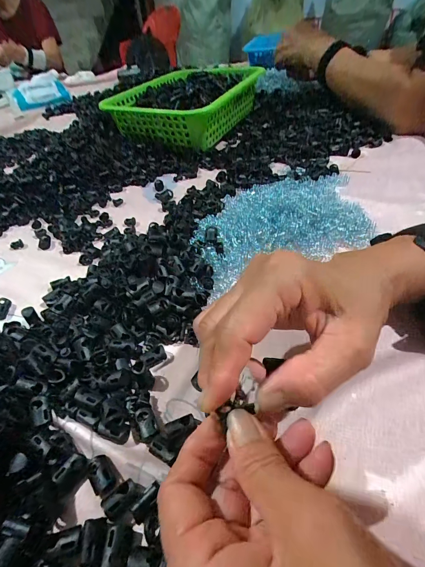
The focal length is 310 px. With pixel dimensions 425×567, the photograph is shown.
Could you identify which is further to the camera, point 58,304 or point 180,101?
point 180,101

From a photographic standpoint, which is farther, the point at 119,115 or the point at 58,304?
the point at 119,115

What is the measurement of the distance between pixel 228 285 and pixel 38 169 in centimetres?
37.3

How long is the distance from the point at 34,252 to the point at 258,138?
0.393 m

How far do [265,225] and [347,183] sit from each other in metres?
0.167

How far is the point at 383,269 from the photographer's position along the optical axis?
0.200 m

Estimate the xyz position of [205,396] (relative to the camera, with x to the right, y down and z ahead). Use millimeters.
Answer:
(-4, 58, 159)

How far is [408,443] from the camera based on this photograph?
0.622 ft

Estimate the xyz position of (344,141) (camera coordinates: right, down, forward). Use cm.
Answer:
(21.9, -23.6, 50.9)

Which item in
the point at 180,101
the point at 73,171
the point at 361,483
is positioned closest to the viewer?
the point at 361,483

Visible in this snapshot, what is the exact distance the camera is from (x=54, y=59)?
126.2 cm

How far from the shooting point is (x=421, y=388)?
0.209 meters

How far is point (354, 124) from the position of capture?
521 millimetres

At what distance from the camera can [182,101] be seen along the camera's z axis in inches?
20.90

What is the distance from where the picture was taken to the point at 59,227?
39.2cm

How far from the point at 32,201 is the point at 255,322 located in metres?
0.420

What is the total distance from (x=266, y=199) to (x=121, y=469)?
303mm

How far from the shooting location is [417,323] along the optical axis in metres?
0.241

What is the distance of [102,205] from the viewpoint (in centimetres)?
43.9

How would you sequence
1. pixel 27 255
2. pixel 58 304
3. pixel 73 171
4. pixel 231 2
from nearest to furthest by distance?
pixel 58 304 < pixel 27 255 < pixel 73 171 < pixel 231 2

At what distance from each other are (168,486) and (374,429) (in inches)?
5.31

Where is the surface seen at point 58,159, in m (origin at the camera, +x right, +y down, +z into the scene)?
(-0.241, -0.195, 0.482)

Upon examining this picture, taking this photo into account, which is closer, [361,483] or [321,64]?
[361,483]
